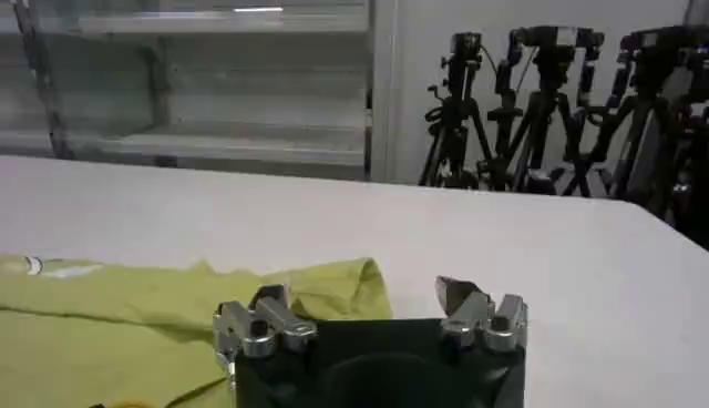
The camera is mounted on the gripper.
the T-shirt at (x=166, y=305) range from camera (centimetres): 30.0
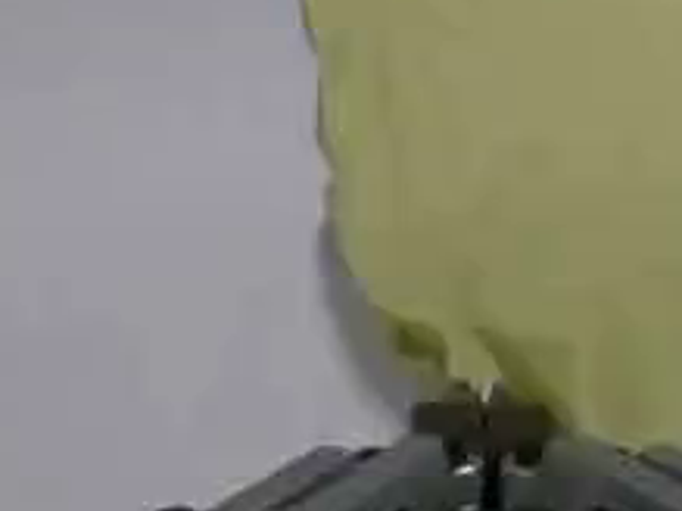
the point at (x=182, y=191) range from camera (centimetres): 32.2
